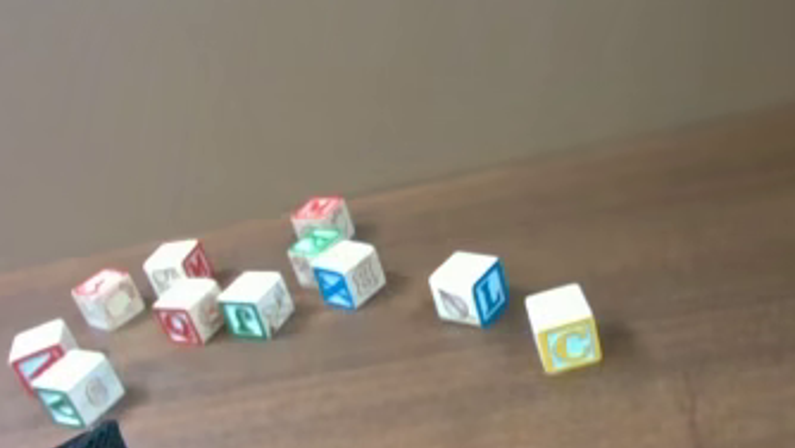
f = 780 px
Question: how wide would u say the numbered cube seen at (560, 310) is
Answer in centimetres. Format: JSON
Answer: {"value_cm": 3}

Question: Check whether the width of the green-faced cube seen at (258, 299) is under 8 cm. Format: JSON
Answer: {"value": true}

Question: Which is farther from the spot the photo was taken from, the green-faced cube seen at (258, 299) or the numbered cube seen at (560, 310)? Format: JSON
Answer: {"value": "green-faced cube"}

